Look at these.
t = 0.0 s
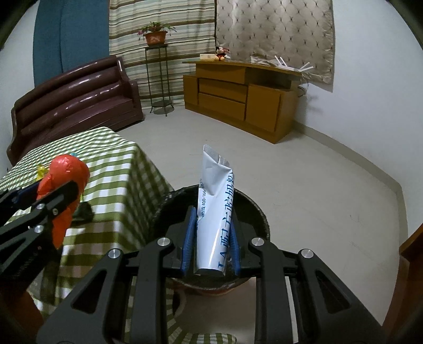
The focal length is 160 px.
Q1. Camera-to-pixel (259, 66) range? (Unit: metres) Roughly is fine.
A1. around 1.1 m

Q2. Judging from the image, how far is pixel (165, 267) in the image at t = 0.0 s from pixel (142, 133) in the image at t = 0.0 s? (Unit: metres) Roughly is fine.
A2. around 1.8 m

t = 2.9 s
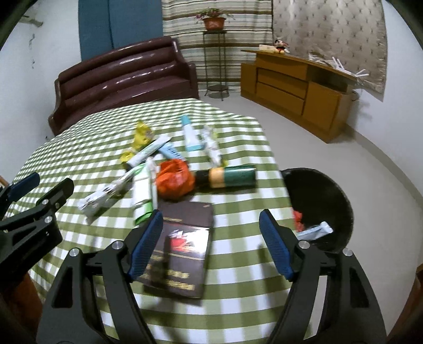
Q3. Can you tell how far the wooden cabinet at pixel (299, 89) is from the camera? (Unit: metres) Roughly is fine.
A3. around 1.2 m

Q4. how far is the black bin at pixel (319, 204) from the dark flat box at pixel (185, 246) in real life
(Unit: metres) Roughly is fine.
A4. around 0.4 m

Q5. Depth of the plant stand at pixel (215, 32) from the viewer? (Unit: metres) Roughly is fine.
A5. around 1.4 m

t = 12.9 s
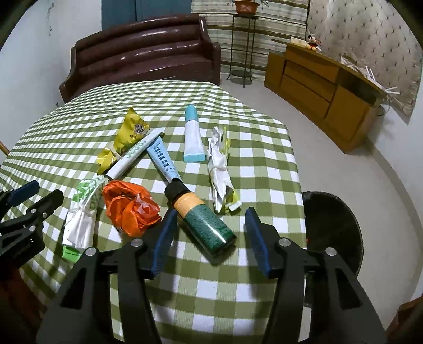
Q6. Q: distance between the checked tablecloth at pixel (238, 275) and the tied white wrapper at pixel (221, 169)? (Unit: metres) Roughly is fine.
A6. around 0.1 m

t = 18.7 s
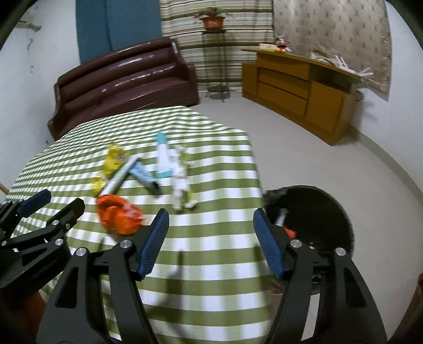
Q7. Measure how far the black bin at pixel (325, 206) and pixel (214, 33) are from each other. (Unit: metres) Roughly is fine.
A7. around 2.1 m

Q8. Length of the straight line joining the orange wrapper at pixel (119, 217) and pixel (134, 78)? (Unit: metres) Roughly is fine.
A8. around 2.1 m

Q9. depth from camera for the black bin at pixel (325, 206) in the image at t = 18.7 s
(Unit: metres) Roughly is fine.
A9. around 0.3 m

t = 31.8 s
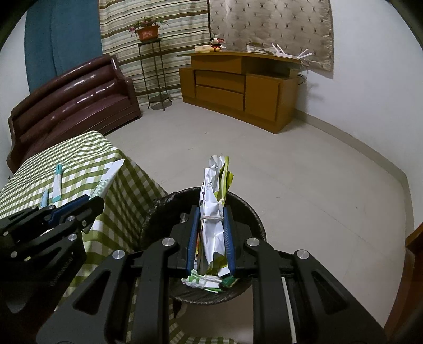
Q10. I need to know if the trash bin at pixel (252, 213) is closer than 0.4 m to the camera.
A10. yes

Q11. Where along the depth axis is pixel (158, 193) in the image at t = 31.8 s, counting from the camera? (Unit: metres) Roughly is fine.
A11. around 0.4 m

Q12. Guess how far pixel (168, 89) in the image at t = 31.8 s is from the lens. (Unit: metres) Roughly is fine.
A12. around 2.0 m

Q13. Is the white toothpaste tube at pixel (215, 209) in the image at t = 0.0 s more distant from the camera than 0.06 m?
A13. yes

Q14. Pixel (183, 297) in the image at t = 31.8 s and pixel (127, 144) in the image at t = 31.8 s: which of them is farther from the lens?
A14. pixel (127, 144) in the image at t = 31.8 s

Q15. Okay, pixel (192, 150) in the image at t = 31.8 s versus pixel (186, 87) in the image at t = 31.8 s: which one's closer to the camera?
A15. pixel (192, 150) in the image at t = 31.8 s

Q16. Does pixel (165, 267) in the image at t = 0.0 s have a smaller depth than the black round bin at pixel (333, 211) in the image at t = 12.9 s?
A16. yes

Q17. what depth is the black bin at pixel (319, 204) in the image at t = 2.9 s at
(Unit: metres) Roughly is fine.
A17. around 0.3 m

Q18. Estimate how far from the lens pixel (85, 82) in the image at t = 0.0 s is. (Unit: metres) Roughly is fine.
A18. around 1.4 m

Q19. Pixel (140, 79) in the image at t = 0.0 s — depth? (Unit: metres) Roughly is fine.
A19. around 1.8 m

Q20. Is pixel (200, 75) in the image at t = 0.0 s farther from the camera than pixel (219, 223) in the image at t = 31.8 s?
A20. yes

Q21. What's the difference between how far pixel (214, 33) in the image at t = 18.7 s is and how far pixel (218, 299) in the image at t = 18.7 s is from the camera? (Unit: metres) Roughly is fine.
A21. around 1.4 m

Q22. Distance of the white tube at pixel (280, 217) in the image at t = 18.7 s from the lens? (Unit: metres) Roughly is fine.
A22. around 0.3 m

